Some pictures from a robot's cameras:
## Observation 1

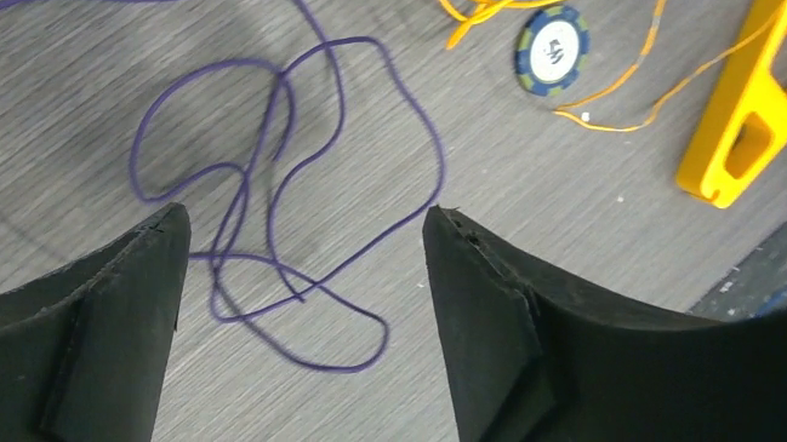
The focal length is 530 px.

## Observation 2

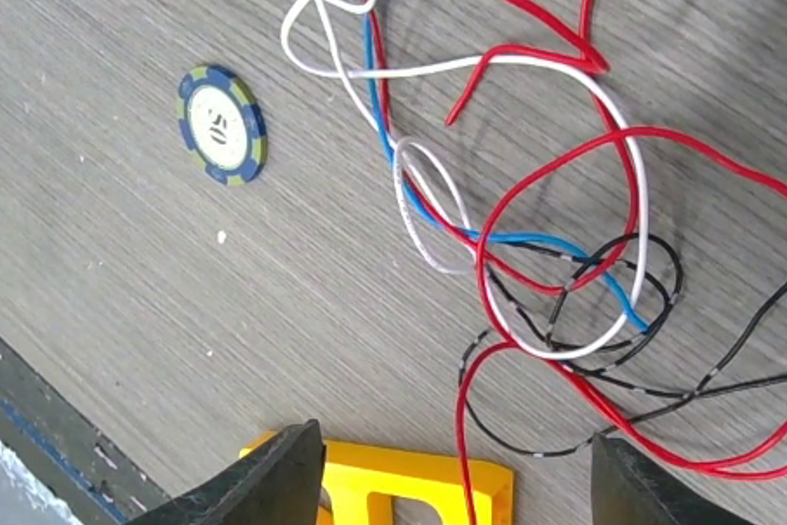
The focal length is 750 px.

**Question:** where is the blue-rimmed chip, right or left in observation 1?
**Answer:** right

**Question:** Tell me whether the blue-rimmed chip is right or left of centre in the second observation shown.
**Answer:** left

